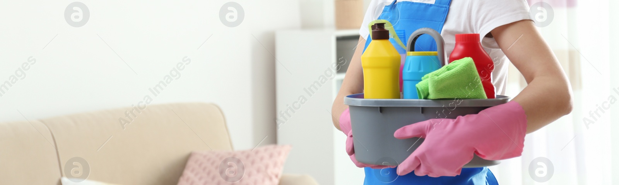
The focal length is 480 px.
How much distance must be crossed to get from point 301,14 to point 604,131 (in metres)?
1.59

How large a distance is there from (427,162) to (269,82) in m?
2.03

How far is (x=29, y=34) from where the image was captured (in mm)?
1638

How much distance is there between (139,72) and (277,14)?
2.84 feet

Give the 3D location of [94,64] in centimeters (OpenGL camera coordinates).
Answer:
(-81, 10, -183)

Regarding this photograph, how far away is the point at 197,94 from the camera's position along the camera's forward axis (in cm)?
223

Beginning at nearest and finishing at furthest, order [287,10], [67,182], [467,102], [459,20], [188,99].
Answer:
1. [467,102]
2. [459,20]
3. [67,182]
4. [188,99]
5. [287,10]

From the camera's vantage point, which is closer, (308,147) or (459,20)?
(459,20)

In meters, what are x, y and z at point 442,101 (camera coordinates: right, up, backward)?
(0.17, -0.01, -0.60)

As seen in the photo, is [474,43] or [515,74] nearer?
[474,43]

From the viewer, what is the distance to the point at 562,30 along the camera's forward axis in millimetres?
1769

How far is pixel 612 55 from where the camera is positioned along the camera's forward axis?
1662 millimetres

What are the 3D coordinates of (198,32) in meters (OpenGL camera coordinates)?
(-0.51, 0.28, -2.23)

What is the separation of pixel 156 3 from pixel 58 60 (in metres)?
0.49

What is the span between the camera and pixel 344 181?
2.38m

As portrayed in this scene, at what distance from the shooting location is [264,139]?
8.59 ft

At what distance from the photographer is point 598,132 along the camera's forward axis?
174 centimetres

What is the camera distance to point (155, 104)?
1911 millimetres

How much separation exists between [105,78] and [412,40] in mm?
1511

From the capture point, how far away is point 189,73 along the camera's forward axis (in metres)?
2.18

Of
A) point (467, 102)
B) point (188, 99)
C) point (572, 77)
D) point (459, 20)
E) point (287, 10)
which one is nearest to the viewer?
point (467, 102)

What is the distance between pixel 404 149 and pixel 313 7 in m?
2.10

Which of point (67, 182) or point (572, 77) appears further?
point (572, 77)
